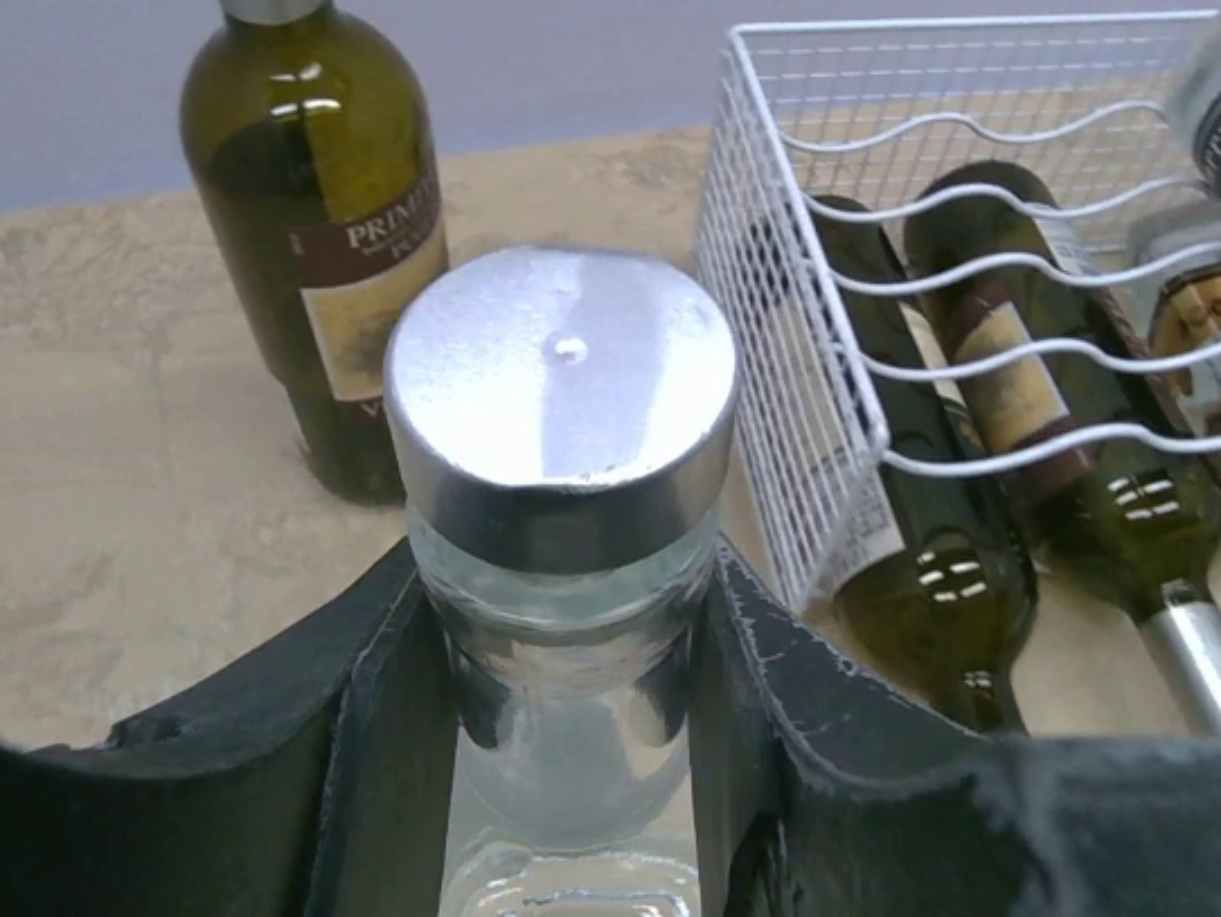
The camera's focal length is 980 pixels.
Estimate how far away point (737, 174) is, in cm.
40.4
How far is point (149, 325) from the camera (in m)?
0.476
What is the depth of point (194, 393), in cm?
45.4
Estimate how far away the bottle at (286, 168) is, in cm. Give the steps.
Actual span ≈ 7.1 cm
Opposite edges: (201, 198), (426, 120)
Span in the image = √((426 - 201)² + (198 - 120)²) = 238 px
Depth = focal length × actual span / span in the image = 980 × 7.1 / 238 = 29.2 cm
